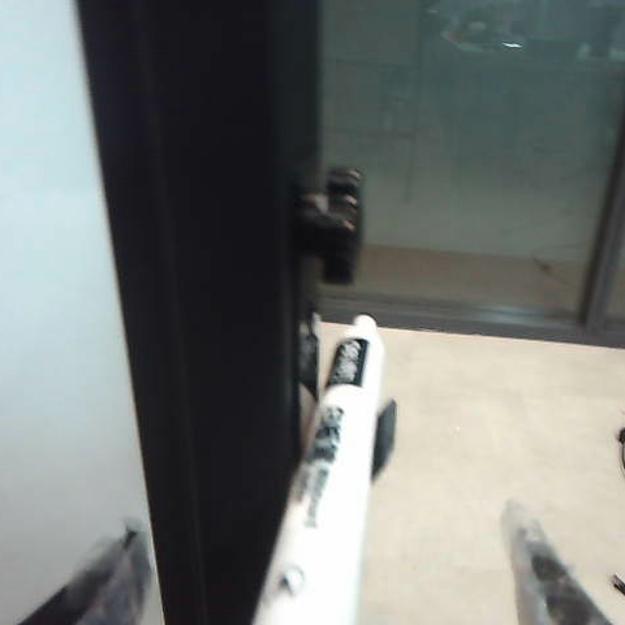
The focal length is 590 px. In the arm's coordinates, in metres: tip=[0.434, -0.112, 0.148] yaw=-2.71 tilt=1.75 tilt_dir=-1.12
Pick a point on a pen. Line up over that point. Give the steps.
Pen: at (328, 485)
Spot straight below the gripper: (329, 541)
Gap right in the picture ≈ -0.002 m
Gap up in the picture ≈ 0.013 m
Picture right, in the arm's axes = (cos(yaw), sin(yaw)) = (cos(-2.71), sin(-2.71)) = (-0.908, -0.418)
Picture up, in the arm's axes = (-sin(yaw), cos(yaw)) = (0.418, -0.908)
Move = gap right × picture right + gap up × picture up = -0.002 × (-0.908, -0.418) + 0.013 × (0.418, -0.908) = (0.007, -0.011) m
Goal = tip + move = (0.434, -0.112) + (0.007, -0.011) = (0.441, -0.123) m
Length of the move = √(0.007² + (-0.011)²) = 0.013 m
Lined up to begin with (within 0.02 m)? 0.013 < 0.02, so yes
